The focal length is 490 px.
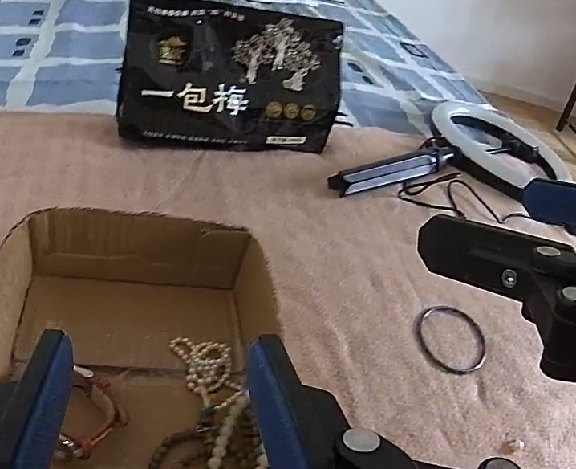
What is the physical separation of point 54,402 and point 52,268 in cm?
27.0

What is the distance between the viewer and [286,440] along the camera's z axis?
0.293 ft

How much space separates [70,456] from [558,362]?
0.808 feet

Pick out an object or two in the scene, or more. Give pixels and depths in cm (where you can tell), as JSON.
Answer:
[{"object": "open cardboard box", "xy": [259, 275], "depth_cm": 32.9}, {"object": "strap bracelet", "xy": [95, 419]}, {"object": "white pearl strand", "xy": [203, 363]}, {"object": "dark metal bangle", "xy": [451, 339]}, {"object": "black snack bag", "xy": [231, 86], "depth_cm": 49.0}]

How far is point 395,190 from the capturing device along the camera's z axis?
557mm

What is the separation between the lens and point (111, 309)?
329mm

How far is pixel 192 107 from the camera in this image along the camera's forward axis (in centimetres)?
47.7

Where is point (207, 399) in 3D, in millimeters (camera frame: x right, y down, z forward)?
(-47, 103, 296)

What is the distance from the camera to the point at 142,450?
0.261m

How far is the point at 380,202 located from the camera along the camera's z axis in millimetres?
531

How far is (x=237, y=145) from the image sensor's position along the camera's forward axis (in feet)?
1.711

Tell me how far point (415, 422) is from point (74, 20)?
2.699 ft

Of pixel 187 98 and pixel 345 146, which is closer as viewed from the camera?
pixel 187 98

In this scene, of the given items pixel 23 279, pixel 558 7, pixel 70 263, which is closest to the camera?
pixel 23 279

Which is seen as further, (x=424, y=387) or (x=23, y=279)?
(x=424, y=387)

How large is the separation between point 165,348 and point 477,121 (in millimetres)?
680

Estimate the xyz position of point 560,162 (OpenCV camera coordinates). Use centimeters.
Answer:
(45.9, -10.9, 72.5)

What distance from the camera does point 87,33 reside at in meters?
0.726
